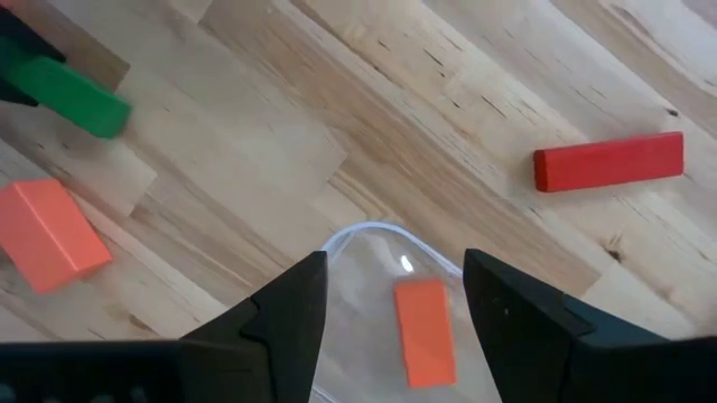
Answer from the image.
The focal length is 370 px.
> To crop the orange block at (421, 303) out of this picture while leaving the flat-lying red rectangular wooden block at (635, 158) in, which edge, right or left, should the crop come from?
left
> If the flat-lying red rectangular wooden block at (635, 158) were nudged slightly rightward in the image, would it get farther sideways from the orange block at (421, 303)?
yes
